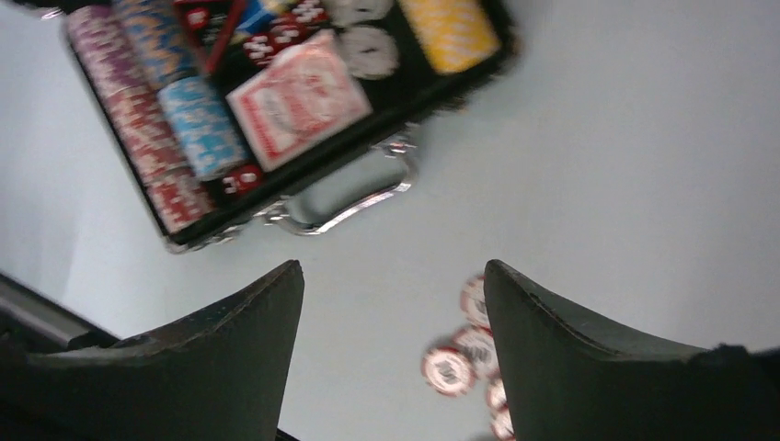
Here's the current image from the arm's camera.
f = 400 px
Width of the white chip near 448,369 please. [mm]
41
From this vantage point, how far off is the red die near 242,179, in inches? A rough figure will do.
11
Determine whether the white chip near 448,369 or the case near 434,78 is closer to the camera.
case
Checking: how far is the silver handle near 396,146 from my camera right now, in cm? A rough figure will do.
26
